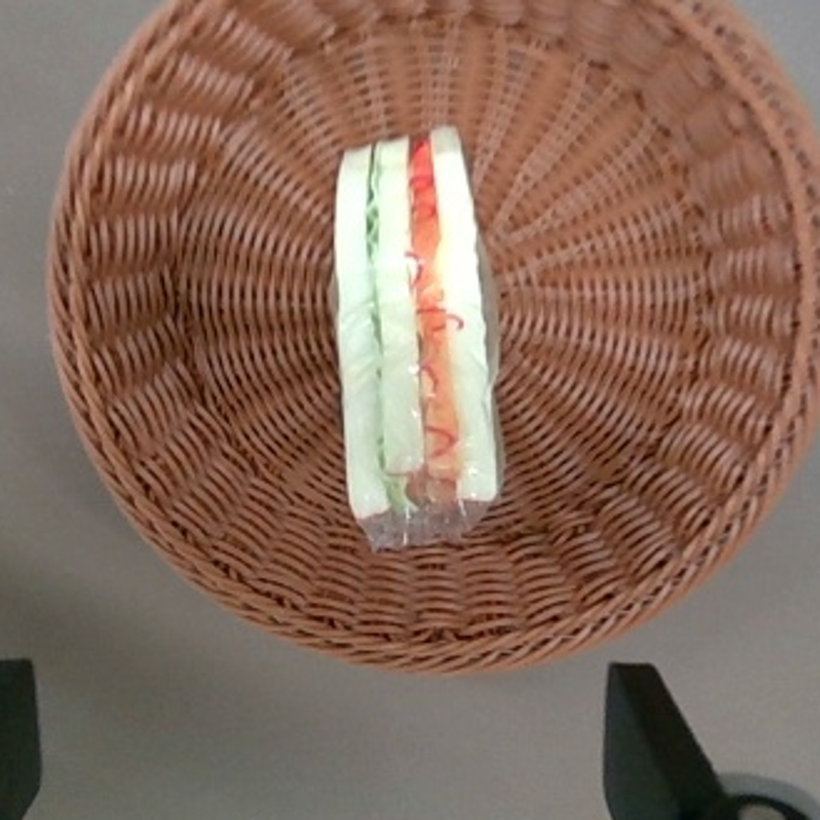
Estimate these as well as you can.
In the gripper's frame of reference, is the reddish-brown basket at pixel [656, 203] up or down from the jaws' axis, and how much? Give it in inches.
up: 3.1
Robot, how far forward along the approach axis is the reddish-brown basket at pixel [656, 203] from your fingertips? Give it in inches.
9.3
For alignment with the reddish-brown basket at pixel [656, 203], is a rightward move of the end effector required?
yes
